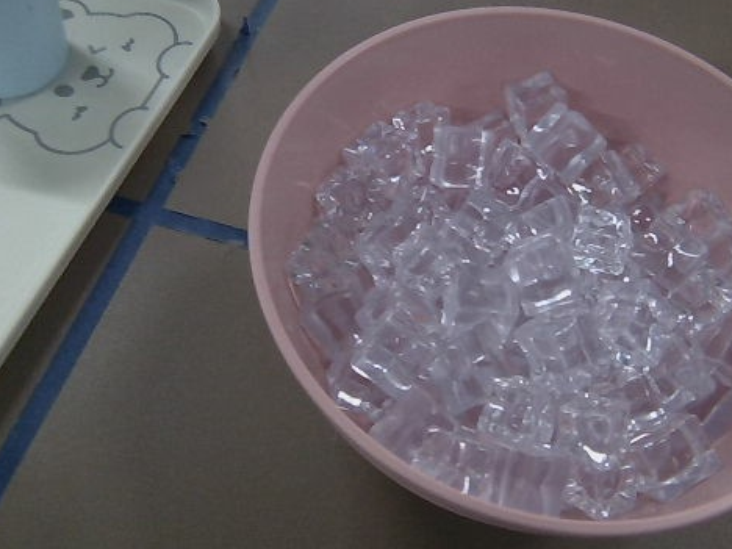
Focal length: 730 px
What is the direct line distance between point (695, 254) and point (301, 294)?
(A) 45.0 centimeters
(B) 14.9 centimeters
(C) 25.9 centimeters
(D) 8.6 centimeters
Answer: (B) 14.9 centimeters
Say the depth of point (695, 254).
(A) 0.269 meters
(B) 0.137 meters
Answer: (A) 0.269 meters
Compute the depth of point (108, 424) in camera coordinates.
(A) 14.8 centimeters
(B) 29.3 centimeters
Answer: (B) 29.3 centimeters
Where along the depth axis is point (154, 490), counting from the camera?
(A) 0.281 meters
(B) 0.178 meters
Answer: (A) 0.281 meters
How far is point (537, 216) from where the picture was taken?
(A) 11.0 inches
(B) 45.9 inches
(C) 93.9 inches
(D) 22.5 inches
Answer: (A) 11.0 inches
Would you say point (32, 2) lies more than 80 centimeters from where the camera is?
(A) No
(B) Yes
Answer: (A) No
